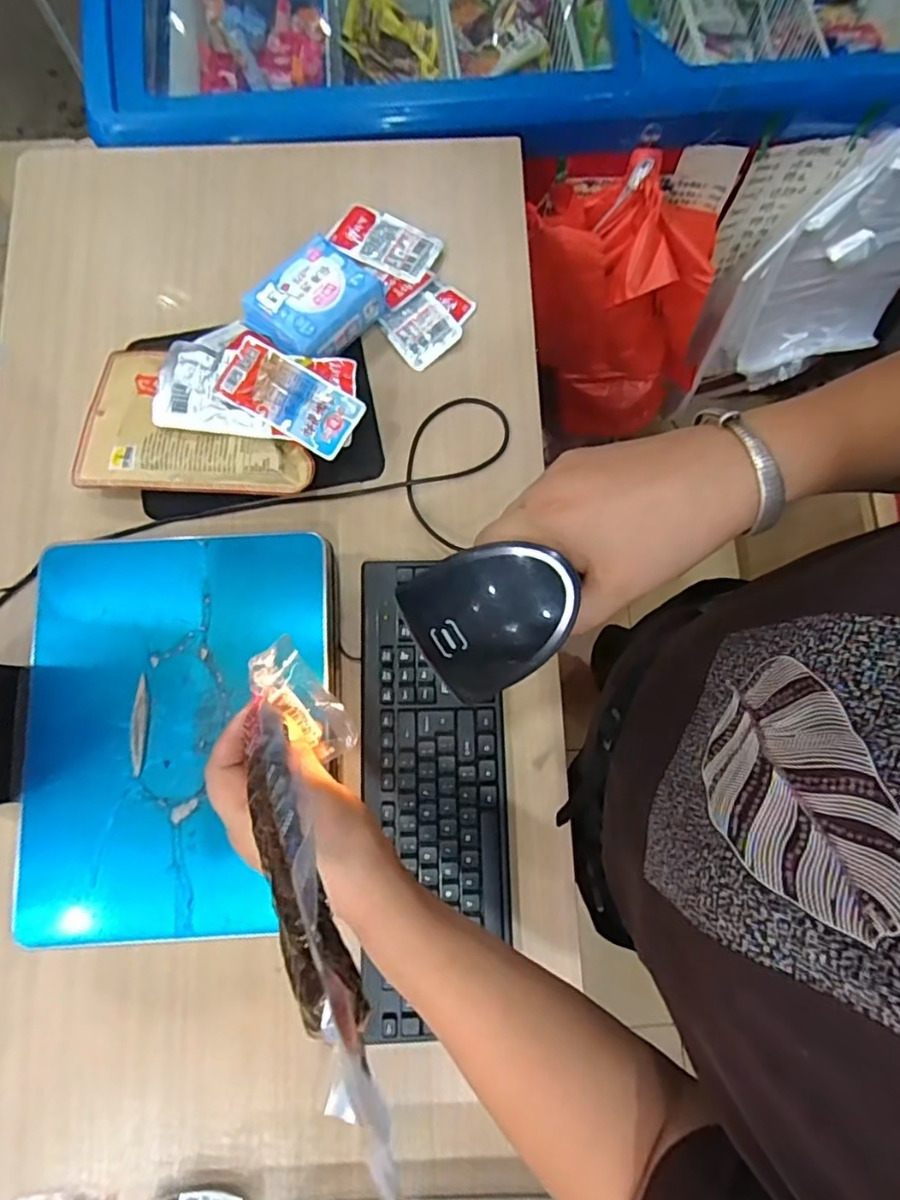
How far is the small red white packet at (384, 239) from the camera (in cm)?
67.4
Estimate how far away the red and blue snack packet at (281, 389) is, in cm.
58.7
